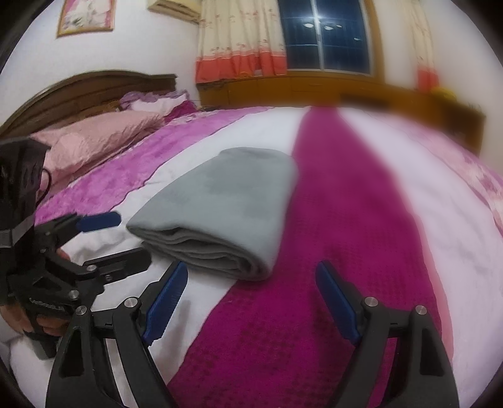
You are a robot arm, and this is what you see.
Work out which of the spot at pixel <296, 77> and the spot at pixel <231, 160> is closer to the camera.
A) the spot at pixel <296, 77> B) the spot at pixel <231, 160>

B

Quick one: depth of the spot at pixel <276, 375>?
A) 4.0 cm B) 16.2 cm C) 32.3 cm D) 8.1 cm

D

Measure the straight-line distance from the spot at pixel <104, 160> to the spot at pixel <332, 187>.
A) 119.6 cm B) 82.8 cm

B

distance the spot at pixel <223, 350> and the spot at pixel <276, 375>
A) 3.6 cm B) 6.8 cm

A

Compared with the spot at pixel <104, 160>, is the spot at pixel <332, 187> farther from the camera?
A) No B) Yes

A

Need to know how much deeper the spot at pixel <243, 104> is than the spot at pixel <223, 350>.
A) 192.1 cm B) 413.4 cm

A

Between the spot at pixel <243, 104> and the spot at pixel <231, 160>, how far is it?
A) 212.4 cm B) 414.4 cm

A

